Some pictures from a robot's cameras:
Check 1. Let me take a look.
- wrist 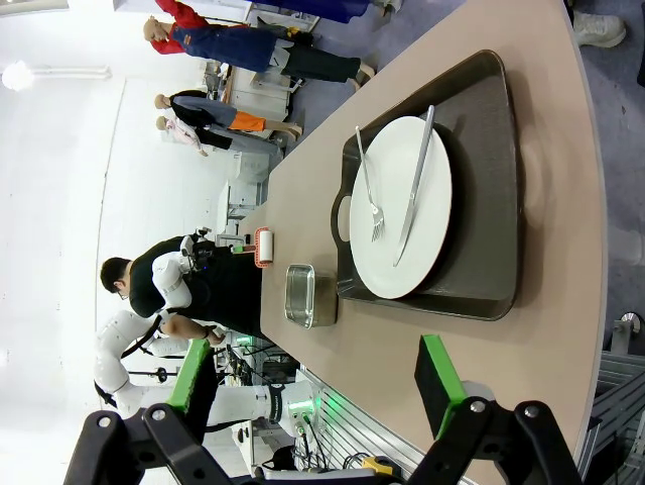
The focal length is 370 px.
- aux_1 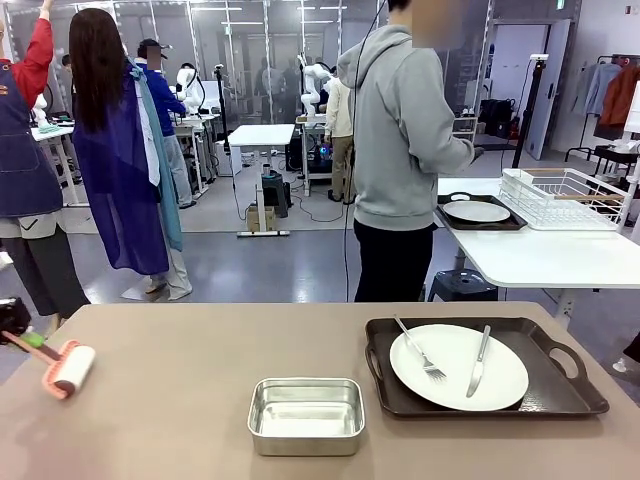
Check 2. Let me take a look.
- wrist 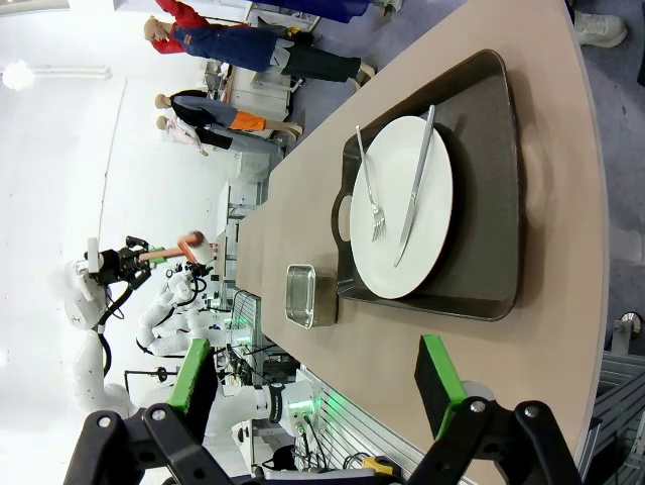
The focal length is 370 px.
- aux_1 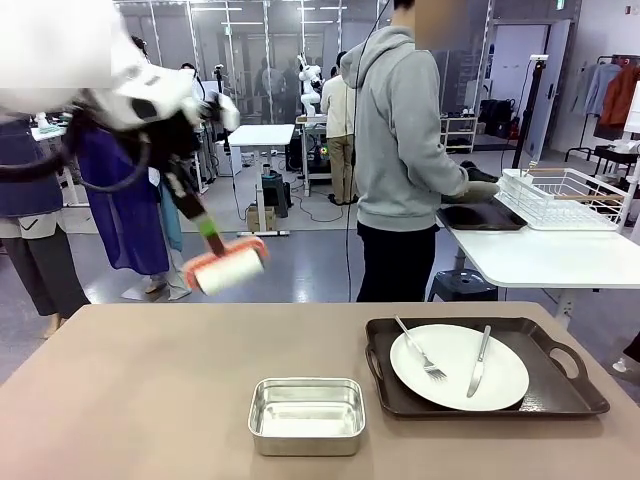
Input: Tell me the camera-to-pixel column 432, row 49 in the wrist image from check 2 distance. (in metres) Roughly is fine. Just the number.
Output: 0.5
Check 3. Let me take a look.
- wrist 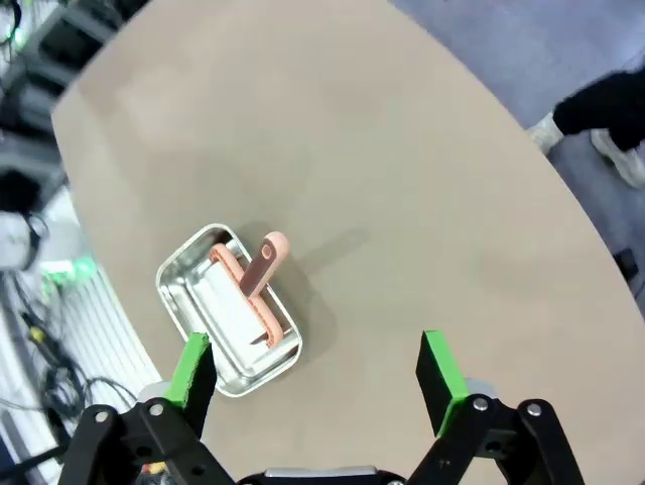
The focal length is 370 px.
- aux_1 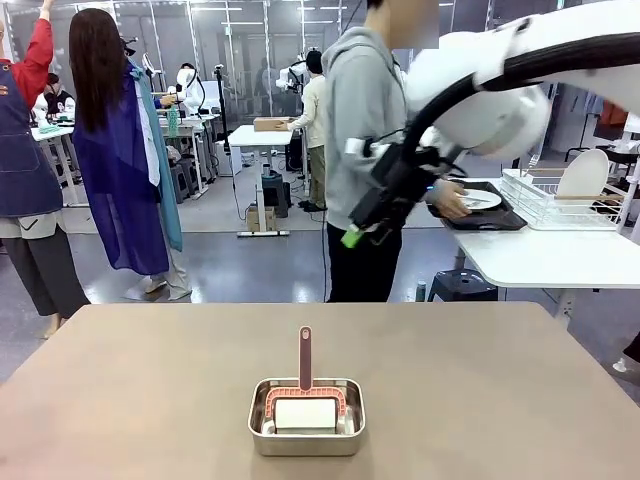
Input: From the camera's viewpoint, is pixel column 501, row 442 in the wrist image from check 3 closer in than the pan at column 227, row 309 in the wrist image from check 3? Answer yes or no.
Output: yes
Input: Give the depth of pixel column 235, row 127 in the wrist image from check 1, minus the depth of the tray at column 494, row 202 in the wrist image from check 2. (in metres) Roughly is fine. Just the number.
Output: 3.5
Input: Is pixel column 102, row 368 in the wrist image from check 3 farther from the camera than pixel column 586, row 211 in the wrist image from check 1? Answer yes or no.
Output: yes
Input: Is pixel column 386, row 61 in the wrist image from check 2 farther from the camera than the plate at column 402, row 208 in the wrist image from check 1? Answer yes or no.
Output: yes
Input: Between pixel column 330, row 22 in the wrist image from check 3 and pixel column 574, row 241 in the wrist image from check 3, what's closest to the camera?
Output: pixel column 574, row 241 in the wrist image from check 3
